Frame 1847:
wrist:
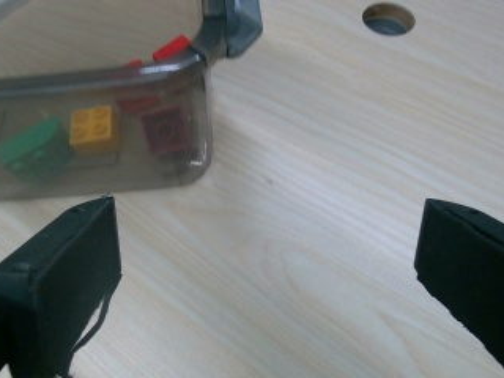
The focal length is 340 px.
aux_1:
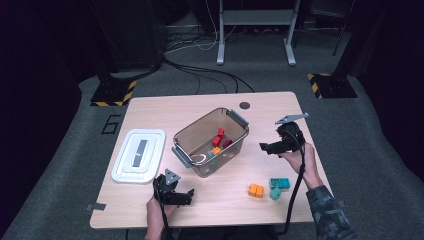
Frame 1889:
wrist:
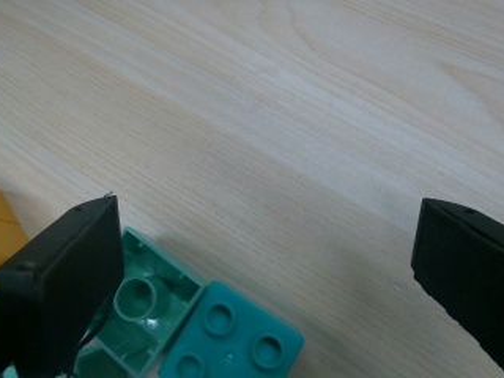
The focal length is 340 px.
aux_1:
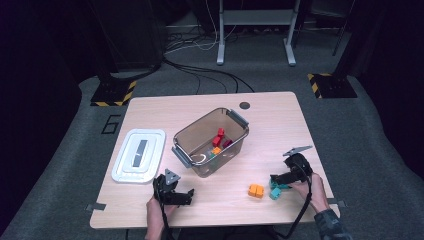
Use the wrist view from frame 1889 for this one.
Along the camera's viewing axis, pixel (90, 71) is 5.9 inches out.
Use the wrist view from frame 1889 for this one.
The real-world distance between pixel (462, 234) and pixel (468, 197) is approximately 2.4 inches.
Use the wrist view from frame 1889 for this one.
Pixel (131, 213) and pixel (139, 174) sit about 0.6 inches from each other.
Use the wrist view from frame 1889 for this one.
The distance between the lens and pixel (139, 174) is 5.3 inches.
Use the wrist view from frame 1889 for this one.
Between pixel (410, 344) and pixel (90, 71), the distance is 6.5 inches.
